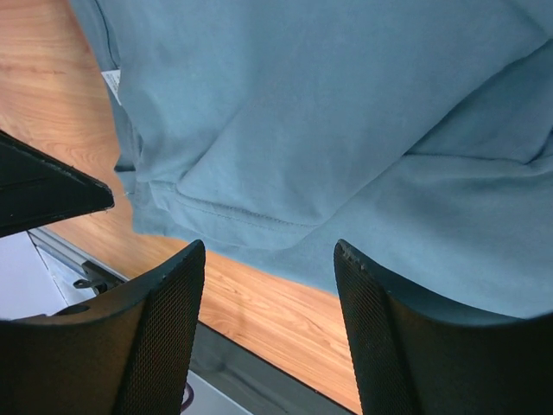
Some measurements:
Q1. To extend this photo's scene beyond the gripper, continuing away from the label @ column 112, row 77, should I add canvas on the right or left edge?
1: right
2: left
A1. 1

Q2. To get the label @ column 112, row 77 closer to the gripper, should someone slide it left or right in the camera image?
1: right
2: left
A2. 1

